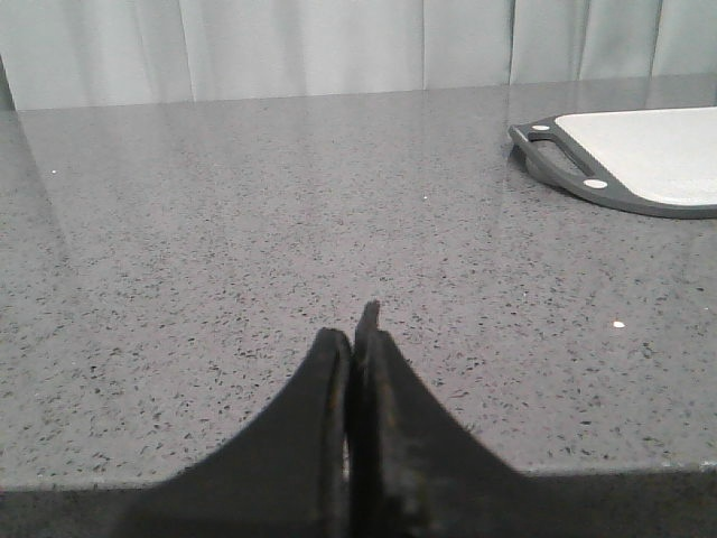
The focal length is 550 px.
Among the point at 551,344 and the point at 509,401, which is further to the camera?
the point at 551,344

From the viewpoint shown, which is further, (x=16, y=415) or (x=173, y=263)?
(x=173, y=263)

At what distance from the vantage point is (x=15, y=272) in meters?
0.335

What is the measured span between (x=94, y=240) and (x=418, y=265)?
0.718ft

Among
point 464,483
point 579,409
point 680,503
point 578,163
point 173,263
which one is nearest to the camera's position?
point 464,483

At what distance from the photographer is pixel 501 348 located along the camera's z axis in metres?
0.241

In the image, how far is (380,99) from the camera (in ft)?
2.356

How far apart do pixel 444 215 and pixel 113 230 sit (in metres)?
0.229

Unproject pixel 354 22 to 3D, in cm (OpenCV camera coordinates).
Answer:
(-0.6, -28.9, 72.1)

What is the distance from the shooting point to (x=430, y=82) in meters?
0.751

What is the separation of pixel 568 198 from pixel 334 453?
1.141ft

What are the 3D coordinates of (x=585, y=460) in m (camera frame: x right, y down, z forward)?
(0.076, 0.072, 0.186)

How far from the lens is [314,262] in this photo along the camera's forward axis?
32.3 cm

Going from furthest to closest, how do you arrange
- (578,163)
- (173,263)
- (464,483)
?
(578,163)
(173,263)
(464,483)

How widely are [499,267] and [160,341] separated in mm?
180

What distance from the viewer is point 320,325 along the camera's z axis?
0.265 meters

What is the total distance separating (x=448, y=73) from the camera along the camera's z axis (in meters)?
0.746

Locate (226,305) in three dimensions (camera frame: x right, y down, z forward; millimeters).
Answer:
(-69, 32, 286)

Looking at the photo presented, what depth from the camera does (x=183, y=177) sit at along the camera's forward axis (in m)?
0.479

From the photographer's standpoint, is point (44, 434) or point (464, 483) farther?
point (44, 434)

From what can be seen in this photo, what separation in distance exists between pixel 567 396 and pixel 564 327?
46 mm

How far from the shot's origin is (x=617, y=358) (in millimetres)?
232

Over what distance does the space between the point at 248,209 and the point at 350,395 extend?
311 mm
